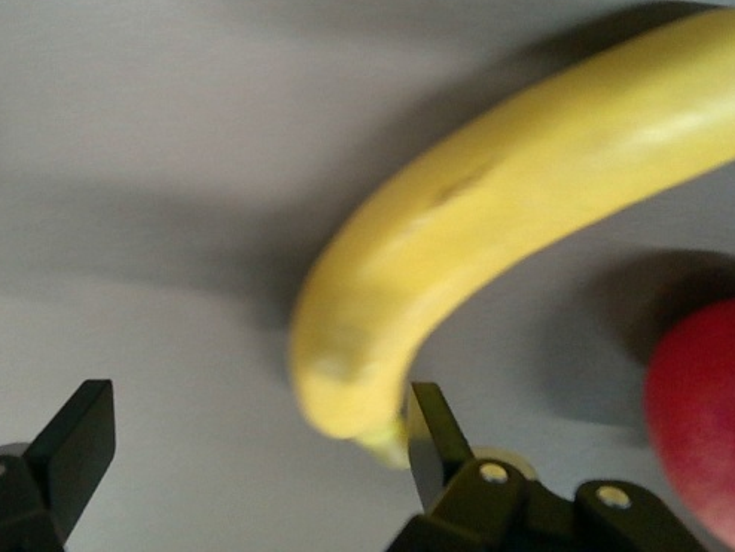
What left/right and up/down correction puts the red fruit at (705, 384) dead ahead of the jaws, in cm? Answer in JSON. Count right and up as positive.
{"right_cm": 12.6, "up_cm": 1.1}
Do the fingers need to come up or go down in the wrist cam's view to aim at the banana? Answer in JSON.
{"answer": "up"}
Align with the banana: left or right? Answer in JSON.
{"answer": "right"}
